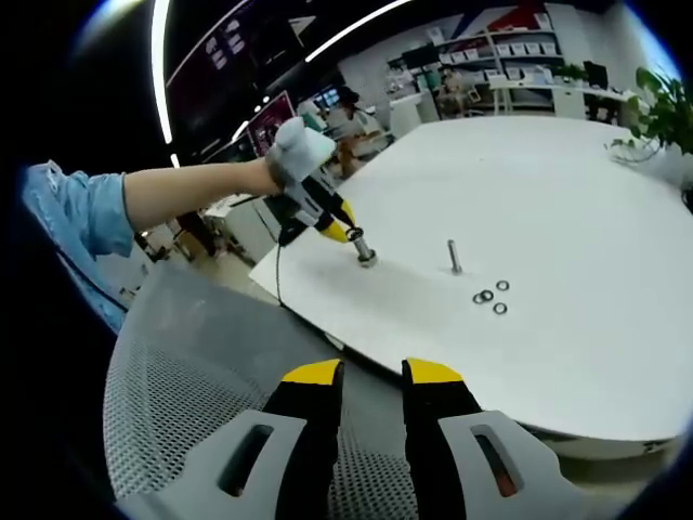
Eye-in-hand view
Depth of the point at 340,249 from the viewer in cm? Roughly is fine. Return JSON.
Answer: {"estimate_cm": 50}
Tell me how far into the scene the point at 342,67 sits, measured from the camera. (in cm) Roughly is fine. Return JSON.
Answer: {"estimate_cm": 365}
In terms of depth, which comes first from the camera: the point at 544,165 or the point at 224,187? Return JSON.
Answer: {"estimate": "point at 224,187"}
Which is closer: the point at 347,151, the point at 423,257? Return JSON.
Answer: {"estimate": "point at 423,257"}
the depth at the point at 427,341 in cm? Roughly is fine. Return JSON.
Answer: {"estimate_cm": 27}
